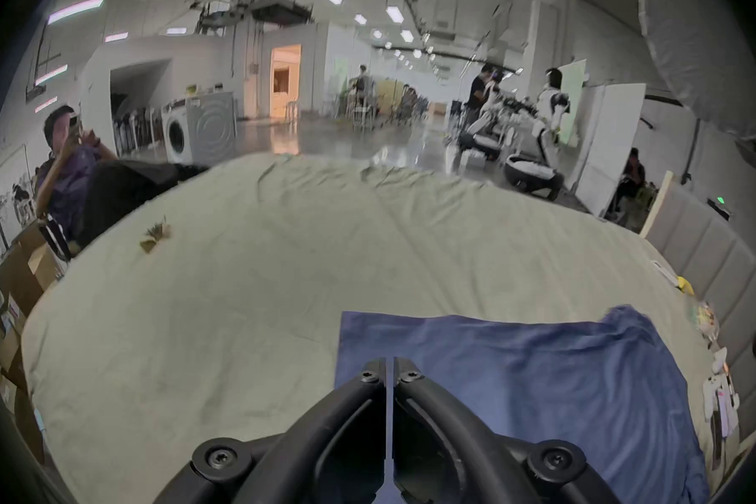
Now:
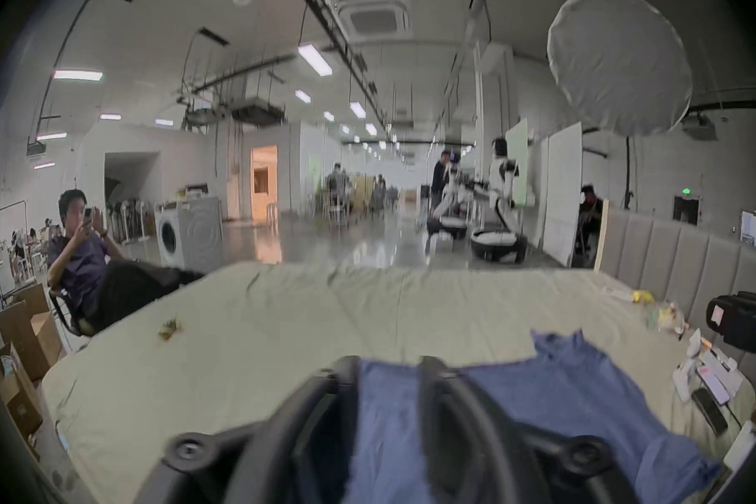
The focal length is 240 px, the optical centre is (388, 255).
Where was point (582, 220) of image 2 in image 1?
[621, 179]
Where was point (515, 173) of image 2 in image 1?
[566, 109]
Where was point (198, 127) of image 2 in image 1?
[213, 29]
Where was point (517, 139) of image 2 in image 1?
[572, 77]
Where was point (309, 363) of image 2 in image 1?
[343, 286]
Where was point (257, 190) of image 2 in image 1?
[276, 89]
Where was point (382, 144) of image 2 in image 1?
[417, 53]
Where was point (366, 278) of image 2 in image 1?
[409, 179]
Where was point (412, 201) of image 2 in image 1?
[441, 114]
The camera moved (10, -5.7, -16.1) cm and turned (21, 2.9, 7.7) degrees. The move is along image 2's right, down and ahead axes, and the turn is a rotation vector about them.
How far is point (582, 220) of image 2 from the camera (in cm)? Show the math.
Match in image 1: (621, 179)
Lens distortion: too large to triangulate
Depth by eye ≈ 313.4 cm
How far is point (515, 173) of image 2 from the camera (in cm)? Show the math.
Match in image 1: (566, 109)
Lens distortion: too large to triangulate
Depth by eye ≈ 255.2 cm
